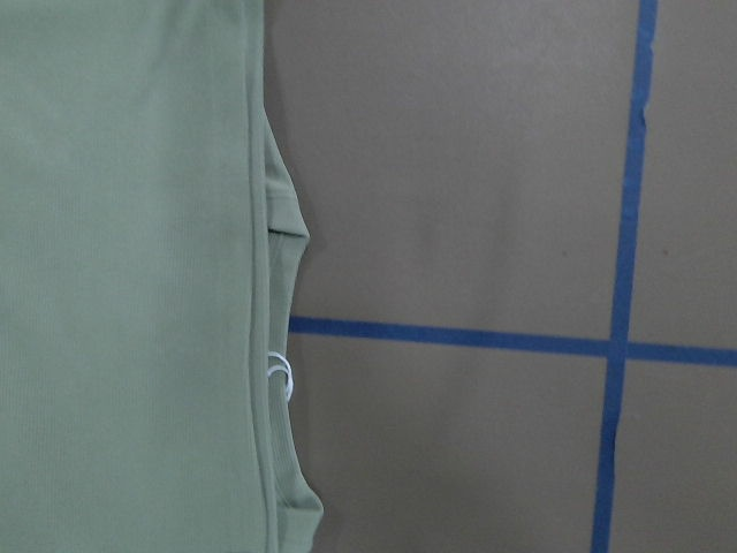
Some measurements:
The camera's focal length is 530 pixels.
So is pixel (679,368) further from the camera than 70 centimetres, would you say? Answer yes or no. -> No.
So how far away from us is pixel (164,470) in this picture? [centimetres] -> 31.0 centimetres.
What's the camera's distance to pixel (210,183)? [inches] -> 12.2 inches.
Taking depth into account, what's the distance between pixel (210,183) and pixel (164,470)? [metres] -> 0.169 metres.
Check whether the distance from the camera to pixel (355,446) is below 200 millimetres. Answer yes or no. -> No.
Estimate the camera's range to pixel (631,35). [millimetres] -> 299 millimetres.
